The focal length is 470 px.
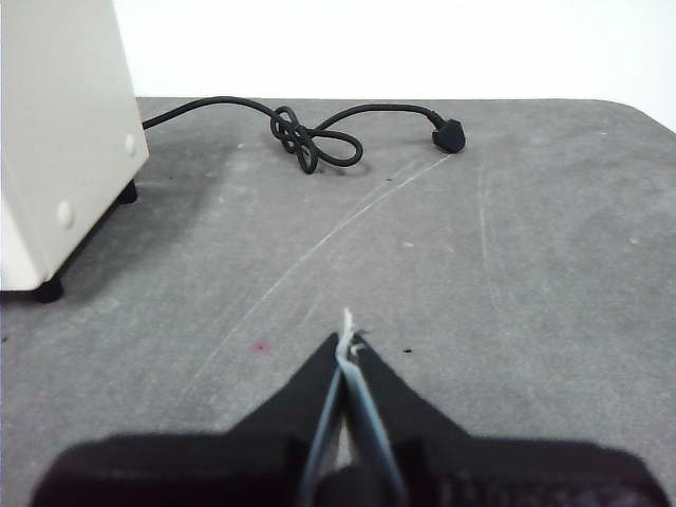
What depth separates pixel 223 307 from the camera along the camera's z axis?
0.32 m

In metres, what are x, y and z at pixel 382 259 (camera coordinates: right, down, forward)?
(0.028, 0.006, 0.367)

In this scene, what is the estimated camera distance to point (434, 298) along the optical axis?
0.33 metres

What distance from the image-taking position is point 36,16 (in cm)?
27.3

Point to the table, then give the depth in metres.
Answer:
[476, 264], 0.361 metres

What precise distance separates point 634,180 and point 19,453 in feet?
1.78

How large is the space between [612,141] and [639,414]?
41.9 cm

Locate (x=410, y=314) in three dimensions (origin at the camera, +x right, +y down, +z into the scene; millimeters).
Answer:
(42, 41, 315)

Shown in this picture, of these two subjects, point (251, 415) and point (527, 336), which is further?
point (527, 336)

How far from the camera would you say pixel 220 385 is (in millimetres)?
266

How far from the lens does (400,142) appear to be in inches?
22.52

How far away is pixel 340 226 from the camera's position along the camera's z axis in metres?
0.41

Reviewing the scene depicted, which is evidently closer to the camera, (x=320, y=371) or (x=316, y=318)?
(x=320, y=371)

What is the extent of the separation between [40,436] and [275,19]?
0.57m

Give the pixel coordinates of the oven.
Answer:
[59, 138]

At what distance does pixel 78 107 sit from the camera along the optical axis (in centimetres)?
32.2

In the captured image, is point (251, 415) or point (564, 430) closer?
point (251, 415)

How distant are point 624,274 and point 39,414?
385 millimetres

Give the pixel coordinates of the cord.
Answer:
(316, 131)

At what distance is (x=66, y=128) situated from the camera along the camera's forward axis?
12.11 inches
